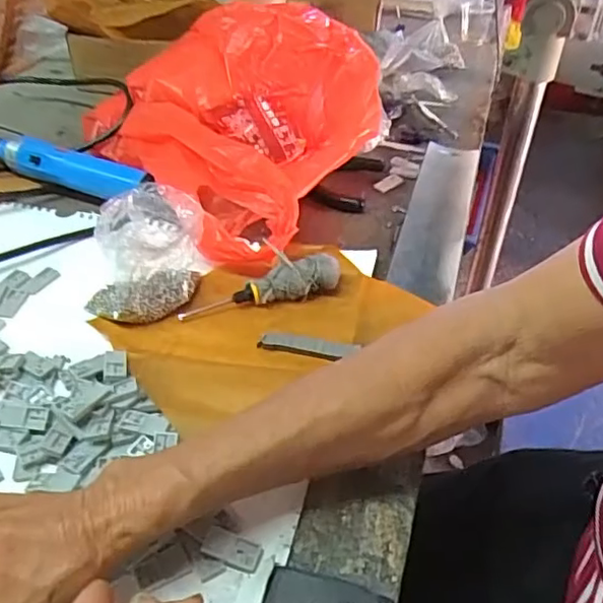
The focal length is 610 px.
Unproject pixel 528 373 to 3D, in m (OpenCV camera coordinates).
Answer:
(0.110, 0.035, 0.298)

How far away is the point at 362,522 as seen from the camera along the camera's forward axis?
1.070 feet

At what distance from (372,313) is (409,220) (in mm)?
135

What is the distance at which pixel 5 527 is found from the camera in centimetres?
25.7

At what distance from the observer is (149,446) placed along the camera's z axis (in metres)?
0.351

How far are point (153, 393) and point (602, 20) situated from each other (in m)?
2.373

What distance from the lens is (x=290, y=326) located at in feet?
1.440

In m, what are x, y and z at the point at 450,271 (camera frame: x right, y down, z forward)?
(0.118, -0.024, 0.488)

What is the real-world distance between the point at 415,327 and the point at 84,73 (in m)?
0.666

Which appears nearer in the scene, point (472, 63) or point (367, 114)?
point (367, 114)

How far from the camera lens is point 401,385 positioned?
296 mm

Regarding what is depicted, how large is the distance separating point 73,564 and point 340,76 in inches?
18.97

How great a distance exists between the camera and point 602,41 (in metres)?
2.218

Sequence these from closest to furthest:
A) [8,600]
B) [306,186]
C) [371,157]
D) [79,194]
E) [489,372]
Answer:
[8,600], [489,372], [306,186], [79,194], [371,157]

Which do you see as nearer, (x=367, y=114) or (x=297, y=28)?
(x=367, y=114)

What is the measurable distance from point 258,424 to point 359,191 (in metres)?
0.341

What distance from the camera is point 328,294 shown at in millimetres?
467

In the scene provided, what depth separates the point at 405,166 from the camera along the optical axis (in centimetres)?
61.9

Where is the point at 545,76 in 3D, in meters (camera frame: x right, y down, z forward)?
(0.306, -0.282, 0.765)

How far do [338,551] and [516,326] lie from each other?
14.4 centimetres

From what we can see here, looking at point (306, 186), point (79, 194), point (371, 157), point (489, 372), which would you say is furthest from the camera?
point (371, 157)

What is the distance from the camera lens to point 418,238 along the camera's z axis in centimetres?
52.0
